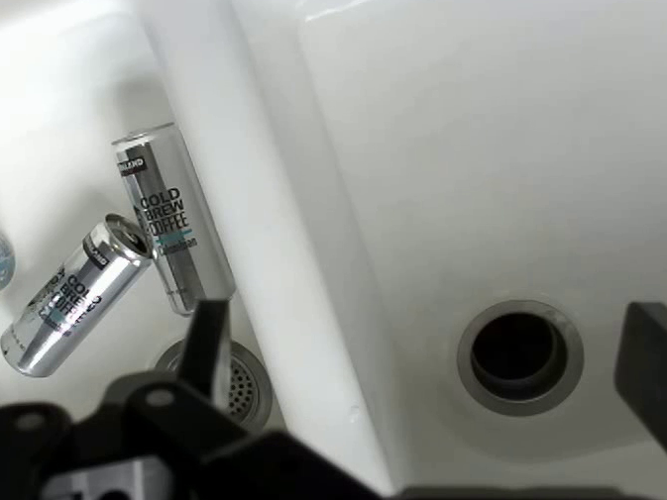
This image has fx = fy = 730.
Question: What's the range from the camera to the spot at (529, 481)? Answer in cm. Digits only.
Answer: 70.2

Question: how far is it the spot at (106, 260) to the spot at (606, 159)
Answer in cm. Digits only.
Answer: 42.9

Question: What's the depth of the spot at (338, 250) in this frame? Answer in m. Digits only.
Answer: 0.532

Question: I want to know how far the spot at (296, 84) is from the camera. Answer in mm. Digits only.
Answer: 567

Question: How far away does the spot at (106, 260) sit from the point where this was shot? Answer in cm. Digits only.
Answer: 58.9

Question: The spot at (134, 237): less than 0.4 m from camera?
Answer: no

